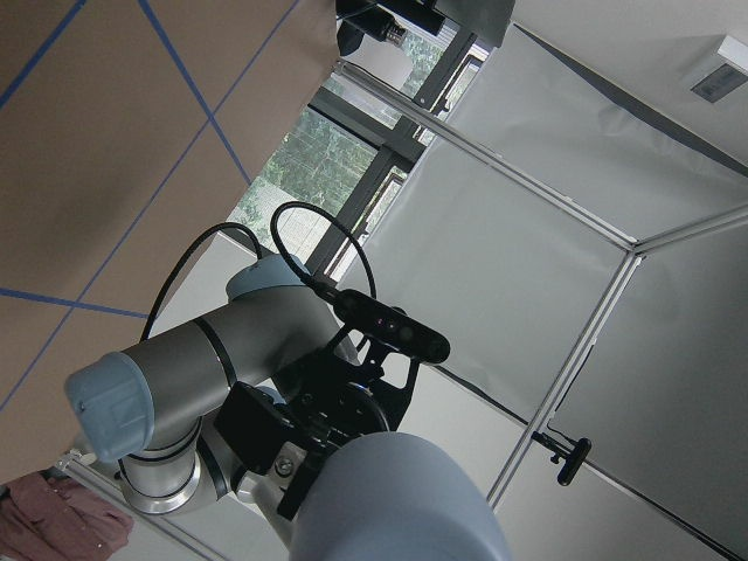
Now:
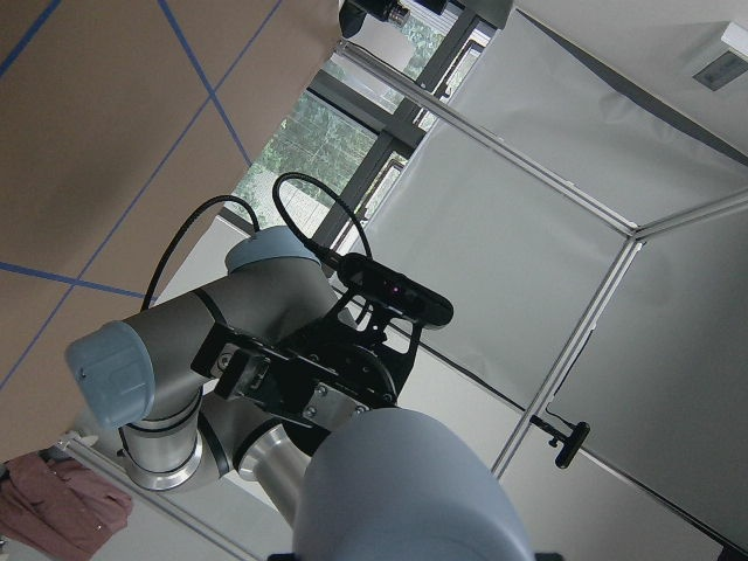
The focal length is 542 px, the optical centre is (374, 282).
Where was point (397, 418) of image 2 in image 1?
moved
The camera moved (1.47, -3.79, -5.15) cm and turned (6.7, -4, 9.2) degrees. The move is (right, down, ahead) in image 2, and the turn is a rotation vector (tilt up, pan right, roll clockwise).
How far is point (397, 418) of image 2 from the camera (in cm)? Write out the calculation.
Match in image 1: it moved, so can't triangulate
Depth by eye ≈ 19.0 cm
